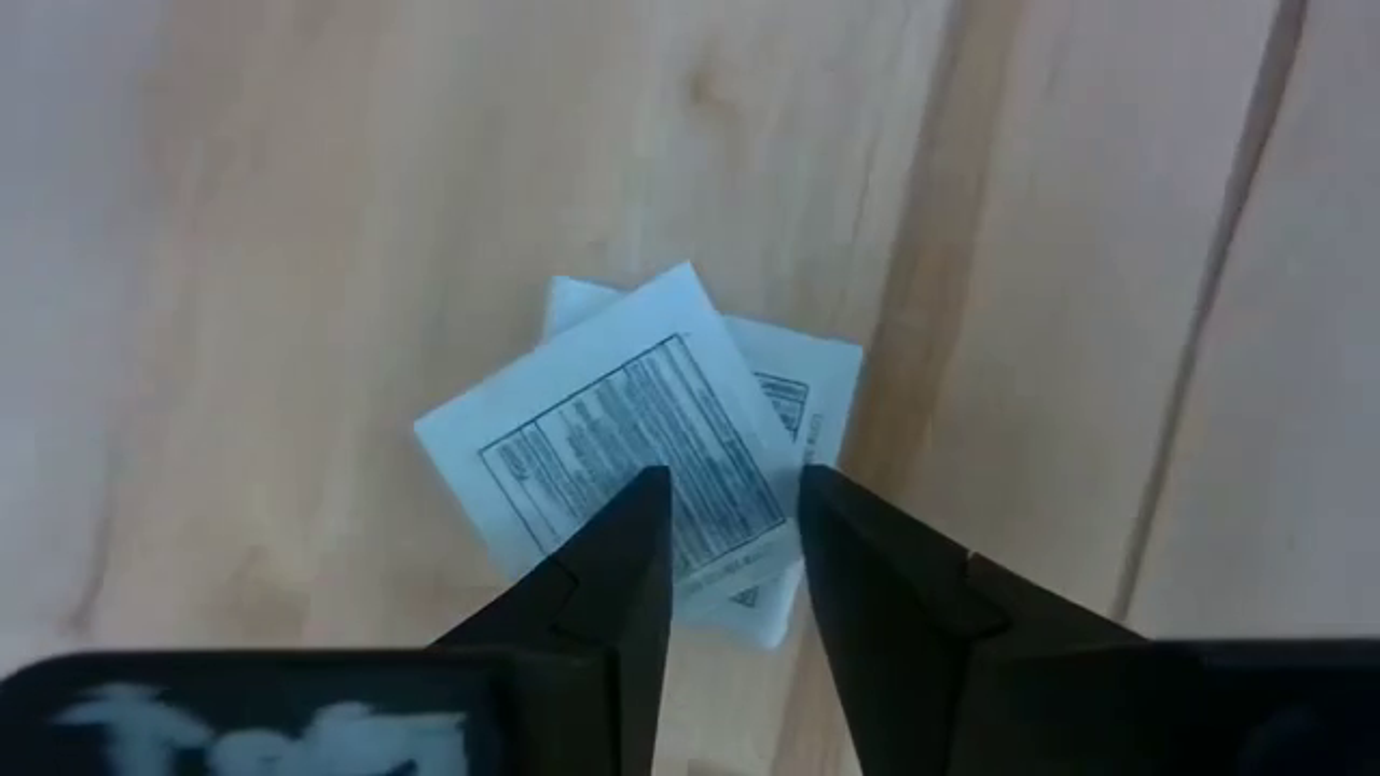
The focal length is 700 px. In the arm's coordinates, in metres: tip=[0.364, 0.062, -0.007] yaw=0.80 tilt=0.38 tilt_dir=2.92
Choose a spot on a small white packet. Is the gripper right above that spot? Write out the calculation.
Small white packet: at (630, 397)
Spot straight below the gripper: (755, 508)
Error right in the picture ≈ -0.020 m
Error up in the picture ≈ 0.017 m
Picture right, in the arm's axes = (cos(yaw), sin(yaw)) = (cos(0.80), sin(0.80)) = (0.697, 0.717)
Picture up, in the arm's axes = (-sin(yaw), cos(yaw)) = (-0.717, 0.697)
Move = error right × picture right + error up × picture up = -0.020 × (0.697, 0.717) + 0.017 × (-0.717, 0.697) = (-0.026, -0.002) m
Target = tip + move = (0.364, 0.062) + (-0.026, -0.002) = (0.338, 0.060) m
Length of the move = √((-0.026)² + (-0.002)²) = 0.026 m
Lined up (within 0.02 m)? 0.026 ≥ 0.02, so no
